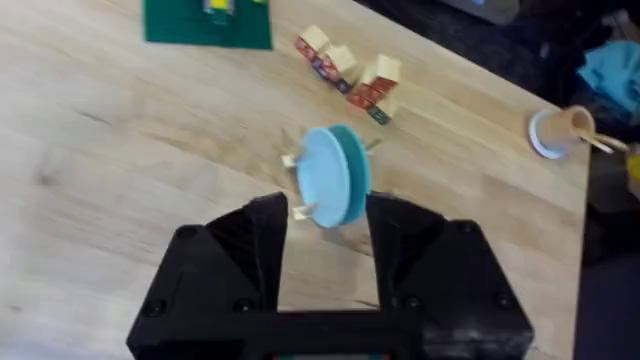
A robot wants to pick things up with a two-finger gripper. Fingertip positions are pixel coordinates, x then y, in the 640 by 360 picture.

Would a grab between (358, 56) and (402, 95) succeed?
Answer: Yes

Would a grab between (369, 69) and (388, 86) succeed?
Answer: No

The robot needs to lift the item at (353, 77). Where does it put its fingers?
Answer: [[363, 63], [395, 92]]

